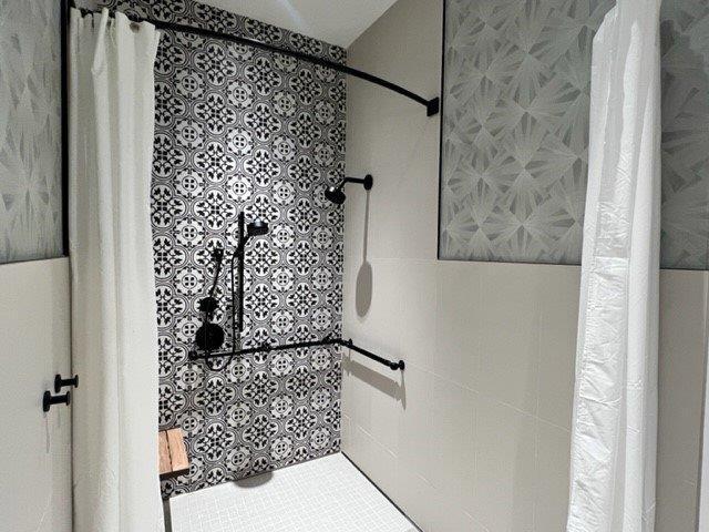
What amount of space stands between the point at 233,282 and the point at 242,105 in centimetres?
87

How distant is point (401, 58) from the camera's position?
1.65m

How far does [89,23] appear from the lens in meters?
1.03

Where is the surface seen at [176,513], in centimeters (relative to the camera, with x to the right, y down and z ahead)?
(-79, 109, 159)

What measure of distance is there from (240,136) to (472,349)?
1.44 metres

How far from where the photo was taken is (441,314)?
4.65 feet

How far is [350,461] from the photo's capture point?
2.02 m

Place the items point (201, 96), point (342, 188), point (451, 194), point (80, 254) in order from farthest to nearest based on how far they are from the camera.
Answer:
1. point (342, 188)
2. point (201, 96)
3. point (451, 194)
4. point (80, 254)

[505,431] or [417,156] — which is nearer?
[505,431]

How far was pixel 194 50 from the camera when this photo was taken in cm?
166

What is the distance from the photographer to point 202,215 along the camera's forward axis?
5.60 feet

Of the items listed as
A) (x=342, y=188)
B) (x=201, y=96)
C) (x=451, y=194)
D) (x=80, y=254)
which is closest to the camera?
(x=80, y=254)

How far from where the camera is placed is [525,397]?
3.62 ft

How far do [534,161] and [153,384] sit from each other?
4.50 feet

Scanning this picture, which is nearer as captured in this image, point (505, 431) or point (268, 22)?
point (505, 431)

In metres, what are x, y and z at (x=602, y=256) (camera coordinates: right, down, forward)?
(0.56, -0.02, 0.81)

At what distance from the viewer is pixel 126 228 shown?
1.06 metres

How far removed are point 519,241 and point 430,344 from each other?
0.55 meters

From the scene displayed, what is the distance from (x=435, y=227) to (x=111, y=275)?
3.67ft

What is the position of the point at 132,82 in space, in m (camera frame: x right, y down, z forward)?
(-0.66, -0.55, 1.07)

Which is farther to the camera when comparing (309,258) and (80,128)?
(309,258)

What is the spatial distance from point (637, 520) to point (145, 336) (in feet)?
4.32

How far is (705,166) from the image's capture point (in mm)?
758
